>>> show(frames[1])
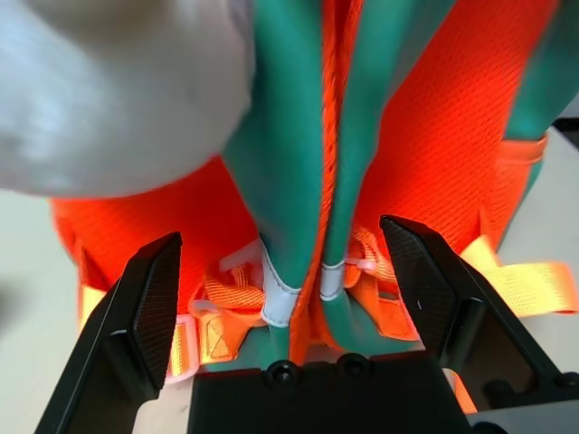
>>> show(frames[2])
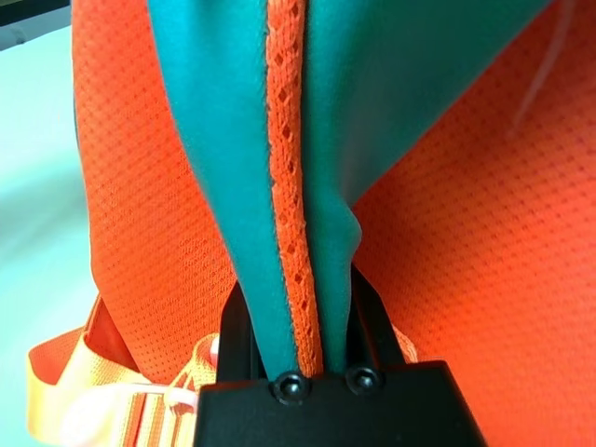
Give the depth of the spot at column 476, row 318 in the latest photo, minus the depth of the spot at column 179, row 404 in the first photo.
-8.9 cm

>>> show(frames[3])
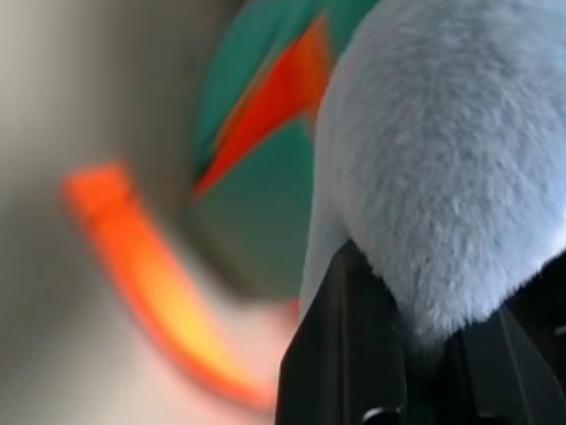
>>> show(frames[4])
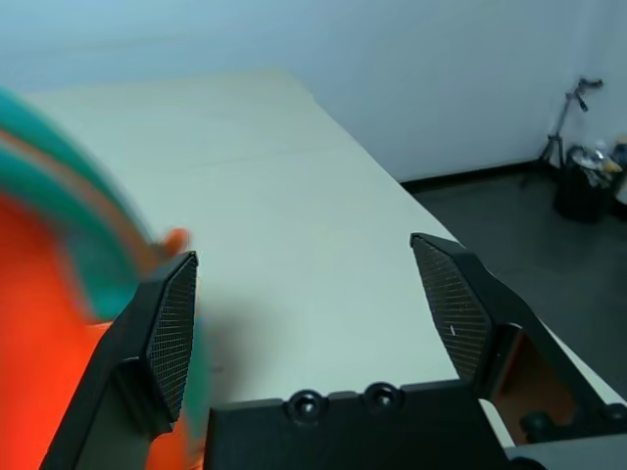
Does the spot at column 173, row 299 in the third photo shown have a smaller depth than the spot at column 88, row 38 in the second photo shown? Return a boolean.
False

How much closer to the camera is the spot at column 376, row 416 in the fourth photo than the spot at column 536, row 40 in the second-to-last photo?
3.9 cm

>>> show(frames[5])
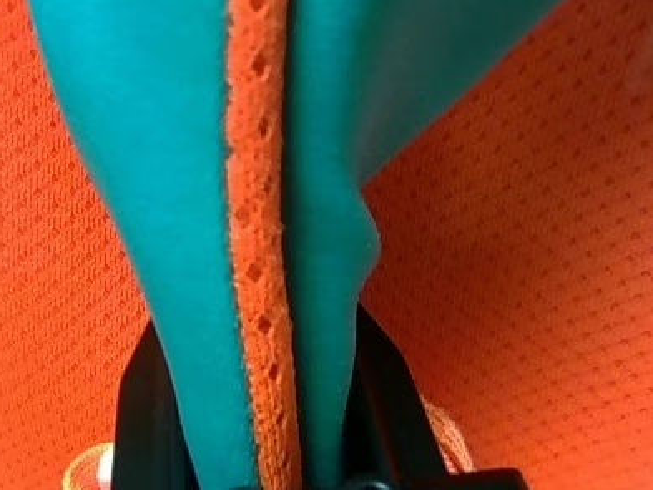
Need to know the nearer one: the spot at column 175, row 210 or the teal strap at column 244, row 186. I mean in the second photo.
The teal strap at column 244, row 186

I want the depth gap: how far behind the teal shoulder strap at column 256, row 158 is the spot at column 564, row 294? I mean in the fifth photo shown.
6.2 cm

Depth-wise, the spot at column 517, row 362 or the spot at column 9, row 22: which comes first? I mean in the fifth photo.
The spot at column 9, row 22

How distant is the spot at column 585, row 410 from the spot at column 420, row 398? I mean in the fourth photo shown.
2.9 cm

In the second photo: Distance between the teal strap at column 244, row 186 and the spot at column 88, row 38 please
8.7 cm

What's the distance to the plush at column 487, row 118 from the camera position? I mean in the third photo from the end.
10.0 cm

